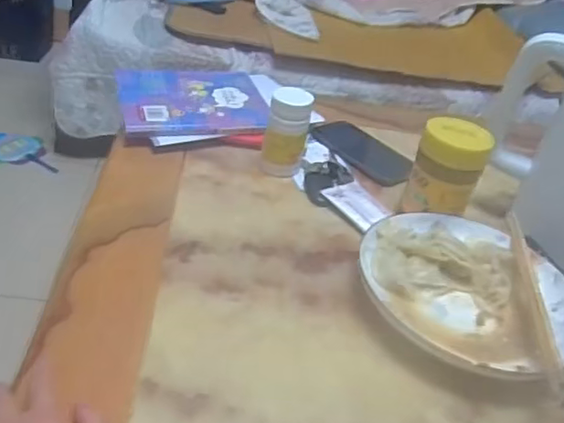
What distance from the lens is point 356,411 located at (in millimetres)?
513

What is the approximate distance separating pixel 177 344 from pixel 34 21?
1.735m

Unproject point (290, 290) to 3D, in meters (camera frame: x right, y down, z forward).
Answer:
(0.005, 0.077, 0.606)

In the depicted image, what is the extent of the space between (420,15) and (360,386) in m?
1.387

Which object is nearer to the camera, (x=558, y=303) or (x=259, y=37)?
(x=558, y=303)

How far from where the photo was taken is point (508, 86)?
719 millimetres

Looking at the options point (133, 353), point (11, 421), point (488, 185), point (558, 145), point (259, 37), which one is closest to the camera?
point (11, 421)

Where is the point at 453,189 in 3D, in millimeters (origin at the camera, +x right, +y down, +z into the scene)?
(185, -28, 686)

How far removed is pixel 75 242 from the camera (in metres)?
0.597

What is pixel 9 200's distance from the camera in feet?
4.628

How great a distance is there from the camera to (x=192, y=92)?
2.703 feet

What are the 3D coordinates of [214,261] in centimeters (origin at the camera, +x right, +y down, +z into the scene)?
(-7.2, 5.0, 61.2)

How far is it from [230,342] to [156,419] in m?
0.097

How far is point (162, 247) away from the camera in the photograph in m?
0.612

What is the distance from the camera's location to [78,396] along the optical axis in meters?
0.450

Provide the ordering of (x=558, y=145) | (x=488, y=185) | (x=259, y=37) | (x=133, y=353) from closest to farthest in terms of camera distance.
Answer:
(x=133, y=353) → (x=558, y=145) → (x=488, y=185) → (x=259, y=37)

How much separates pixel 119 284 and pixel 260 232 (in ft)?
0.570

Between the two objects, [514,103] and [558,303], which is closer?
[558,303]

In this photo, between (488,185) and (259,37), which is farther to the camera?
(259,37)

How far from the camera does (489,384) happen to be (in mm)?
571

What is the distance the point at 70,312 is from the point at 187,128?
32.8cm

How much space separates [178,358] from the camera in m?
0.509

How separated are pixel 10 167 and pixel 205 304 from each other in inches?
42.10
